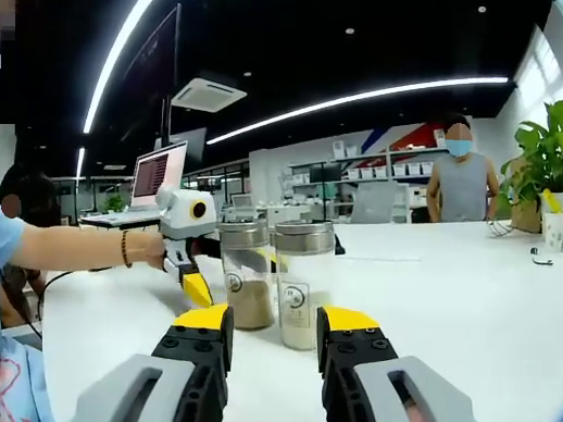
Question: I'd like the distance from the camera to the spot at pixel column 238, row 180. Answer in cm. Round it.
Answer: Roughly 555 cm from the viewpoint.

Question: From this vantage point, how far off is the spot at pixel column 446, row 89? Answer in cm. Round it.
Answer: Close to 311 cm.

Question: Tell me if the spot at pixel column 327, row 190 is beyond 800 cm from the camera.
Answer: Nope.

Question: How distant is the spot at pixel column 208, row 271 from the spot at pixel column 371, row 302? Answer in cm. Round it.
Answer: My estimate is 34 cm.

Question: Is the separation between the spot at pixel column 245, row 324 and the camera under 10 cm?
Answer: Nope.

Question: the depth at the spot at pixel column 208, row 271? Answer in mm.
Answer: I'd estimate 475 mm.

